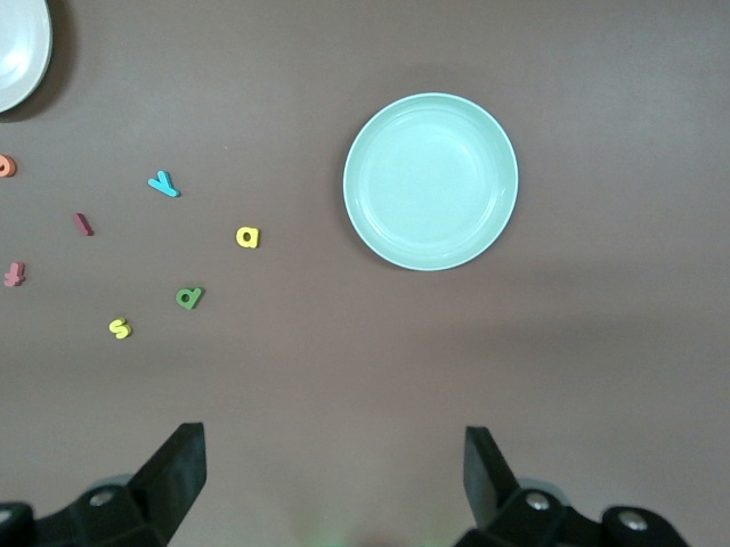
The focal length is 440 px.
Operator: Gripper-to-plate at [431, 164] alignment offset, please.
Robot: 8.9cm right and 14.7cm up
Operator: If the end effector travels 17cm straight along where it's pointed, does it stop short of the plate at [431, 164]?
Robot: Yes
